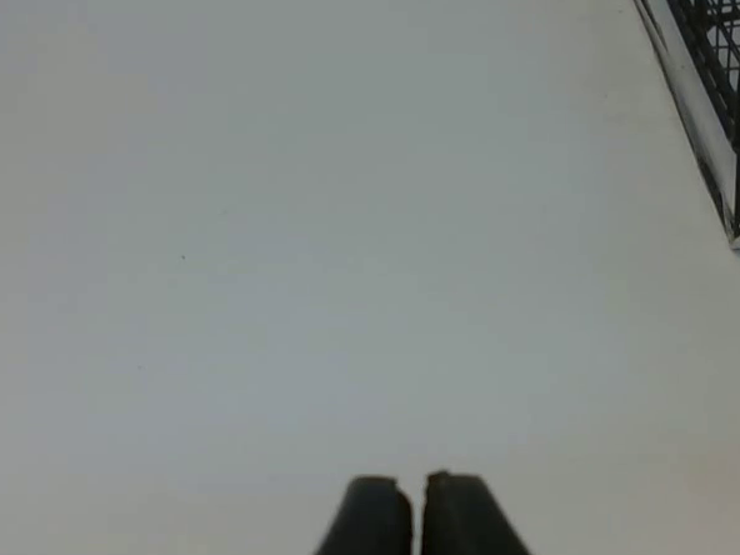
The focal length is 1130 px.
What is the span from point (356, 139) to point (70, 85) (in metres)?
0.14

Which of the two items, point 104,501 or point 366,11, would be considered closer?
point 104,501

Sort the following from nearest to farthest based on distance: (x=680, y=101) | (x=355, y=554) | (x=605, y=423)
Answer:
(x=355, y=554), (x=605, y=423), (x=680, y=101)

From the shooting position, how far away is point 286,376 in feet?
1.11

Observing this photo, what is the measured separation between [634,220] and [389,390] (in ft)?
0.34

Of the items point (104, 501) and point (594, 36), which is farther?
point (594, 36)

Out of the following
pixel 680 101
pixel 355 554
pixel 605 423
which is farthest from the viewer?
pixel 680 101

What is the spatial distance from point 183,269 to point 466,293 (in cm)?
9.9

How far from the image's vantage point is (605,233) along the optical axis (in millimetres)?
368

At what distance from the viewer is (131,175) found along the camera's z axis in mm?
430

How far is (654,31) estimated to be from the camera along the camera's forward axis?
0.45 meters

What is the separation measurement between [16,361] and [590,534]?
0.19m

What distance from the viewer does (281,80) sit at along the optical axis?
18.35 inches

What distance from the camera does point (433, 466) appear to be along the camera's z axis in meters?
0.31

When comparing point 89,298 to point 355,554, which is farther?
point 89,298

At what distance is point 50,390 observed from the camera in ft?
1.15

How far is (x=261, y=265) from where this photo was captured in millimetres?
381

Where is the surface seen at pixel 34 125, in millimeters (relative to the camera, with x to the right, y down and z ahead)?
(-138, -62, 467)

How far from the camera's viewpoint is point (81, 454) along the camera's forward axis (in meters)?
0.33

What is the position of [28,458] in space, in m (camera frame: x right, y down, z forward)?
(-0.099, 0.052, 0.330)

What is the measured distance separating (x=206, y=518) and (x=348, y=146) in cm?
16.9

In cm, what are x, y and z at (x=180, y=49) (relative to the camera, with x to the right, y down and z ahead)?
(-8.3, -10.0, 49.7)
